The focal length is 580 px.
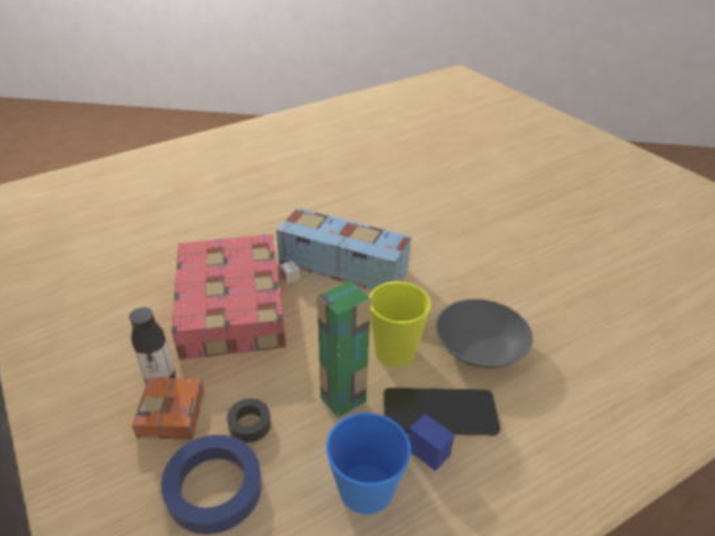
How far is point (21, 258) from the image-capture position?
99.1 cm

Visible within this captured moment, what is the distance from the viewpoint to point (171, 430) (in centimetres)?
70.0

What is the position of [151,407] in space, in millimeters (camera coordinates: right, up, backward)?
(-261, -177, -715)

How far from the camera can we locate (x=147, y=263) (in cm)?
98.6

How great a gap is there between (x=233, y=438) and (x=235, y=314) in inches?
7.30

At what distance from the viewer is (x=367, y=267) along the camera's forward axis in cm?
91.5

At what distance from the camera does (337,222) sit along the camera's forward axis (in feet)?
3.169

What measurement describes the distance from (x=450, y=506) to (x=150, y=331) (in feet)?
1.366

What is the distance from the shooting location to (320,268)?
37.74 inches

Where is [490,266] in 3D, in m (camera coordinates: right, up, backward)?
(0.222, 0.003, -0.997)

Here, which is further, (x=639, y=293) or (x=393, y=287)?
(x=639, y=293)

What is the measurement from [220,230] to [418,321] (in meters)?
0.475

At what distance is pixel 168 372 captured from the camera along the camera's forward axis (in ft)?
2.522

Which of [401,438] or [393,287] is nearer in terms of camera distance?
[401,438]

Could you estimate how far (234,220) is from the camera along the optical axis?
43.00 inches

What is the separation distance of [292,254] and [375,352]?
23.8 cm

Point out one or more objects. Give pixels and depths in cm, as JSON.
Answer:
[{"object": "bottle", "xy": [150, 346], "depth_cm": 72.3}, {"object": "box", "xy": [226, 297], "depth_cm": 83.6}]
